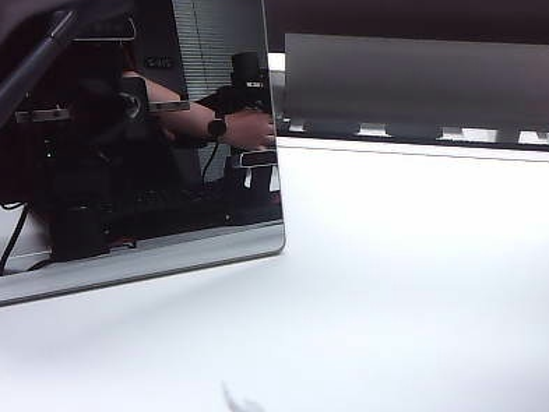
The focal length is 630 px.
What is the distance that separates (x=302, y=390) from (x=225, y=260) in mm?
103

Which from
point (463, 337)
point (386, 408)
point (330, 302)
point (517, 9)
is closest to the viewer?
point (386, 408)

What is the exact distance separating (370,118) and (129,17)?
12.05 inches

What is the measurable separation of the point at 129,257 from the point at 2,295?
65 millimetres

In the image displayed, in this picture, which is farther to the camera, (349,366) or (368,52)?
(368,52)

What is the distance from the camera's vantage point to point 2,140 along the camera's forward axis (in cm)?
32.2

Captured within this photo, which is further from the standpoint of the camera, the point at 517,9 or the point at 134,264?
the point at 517,9

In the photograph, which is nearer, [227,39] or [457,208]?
[227,39]

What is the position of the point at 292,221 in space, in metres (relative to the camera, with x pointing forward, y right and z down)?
(0.407, 0.012, 0.010)

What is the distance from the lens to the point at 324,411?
28.0cm

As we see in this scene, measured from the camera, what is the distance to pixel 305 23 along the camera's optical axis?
582 mm

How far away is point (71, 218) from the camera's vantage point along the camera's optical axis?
34.4 cm

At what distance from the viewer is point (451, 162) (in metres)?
0.47

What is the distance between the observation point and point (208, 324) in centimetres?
33.0

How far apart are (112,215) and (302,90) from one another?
0.28 metres

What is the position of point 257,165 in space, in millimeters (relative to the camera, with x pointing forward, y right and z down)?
(361, -9, -23)

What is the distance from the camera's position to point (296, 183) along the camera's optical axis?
447 mm

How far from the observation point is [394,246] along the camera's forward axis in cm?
38.0

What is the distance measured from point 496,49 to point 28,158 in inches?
15.48

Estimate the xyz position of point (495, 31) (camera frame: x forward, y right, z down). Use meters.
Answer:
(0.555, 0.199, -0.158)

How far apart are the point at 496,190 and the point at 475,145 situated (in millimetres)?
68

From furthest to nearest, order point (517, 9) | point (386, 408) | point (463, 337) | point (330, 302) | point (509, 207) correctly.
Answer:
point (517, 9) > point (509, 207) > point (330, 302) > point (463, 337) > point (386, 408)

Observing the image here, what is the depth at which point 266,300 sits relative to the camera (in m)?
0.34
